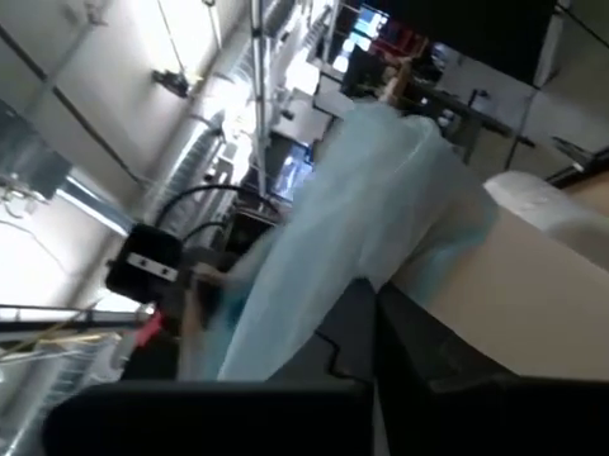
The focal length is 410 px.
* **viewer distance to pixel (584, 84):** 2.22 m
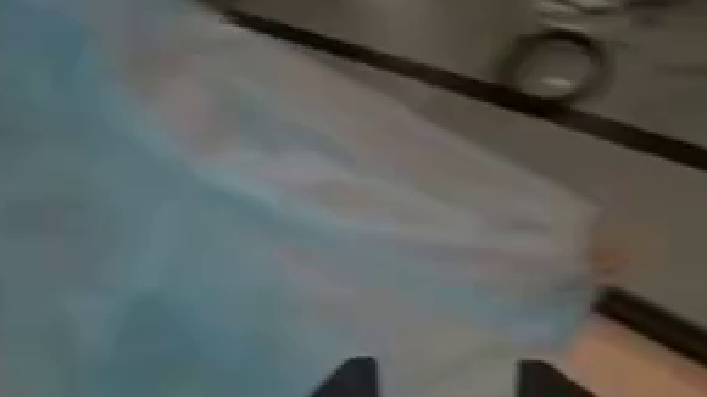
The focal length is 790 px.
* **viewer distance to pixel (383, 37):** 2.49 m
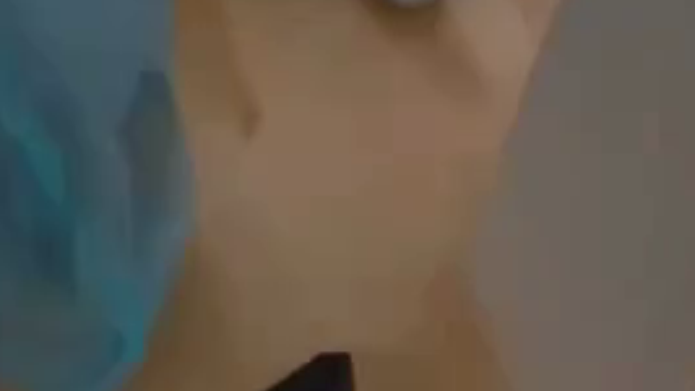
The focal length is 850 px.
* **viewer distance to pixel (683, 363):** 0.25 m
